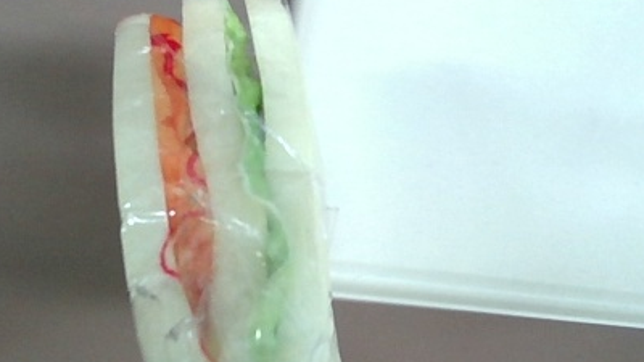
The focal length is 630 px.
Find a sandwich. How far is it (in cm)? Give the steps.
Position in the image: (222, 234)
Opposite edges: (123, 254), (326, 229)
Apparent size = √((326 - 123)² + (254 - 229)²) = 205 px
True size ≈ 3.9 cm
Distance = focal length · true size / apparent size = 630 · 3.9 / 205 = 12.0 cm
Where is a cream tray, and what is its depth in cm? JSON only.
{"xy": [569, 73], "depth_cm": 37.1}
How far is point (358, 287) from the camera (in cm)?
37.6
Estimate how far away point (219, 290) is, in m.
0.116
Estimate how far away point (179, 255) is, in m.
0.119
